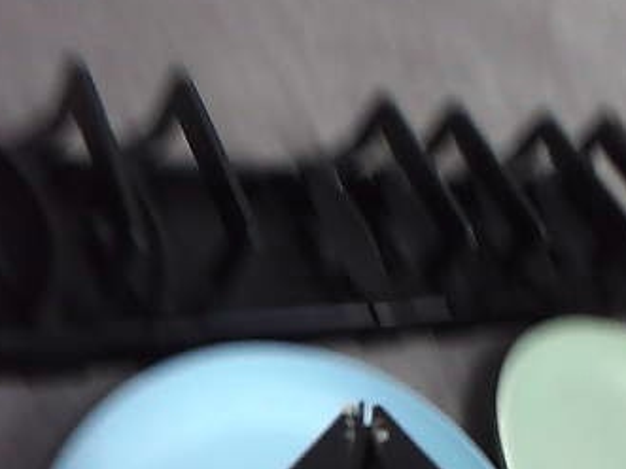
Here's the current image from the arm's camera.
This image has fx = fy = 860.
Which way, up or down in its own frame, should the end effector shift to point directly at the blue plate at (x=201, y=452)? Go down.
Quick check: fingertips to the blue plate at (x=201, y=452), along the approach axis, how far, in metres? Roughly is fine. That'd be 0.18 m.
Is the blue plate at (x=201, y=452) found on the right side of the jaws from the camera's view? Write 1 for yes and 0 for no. 0
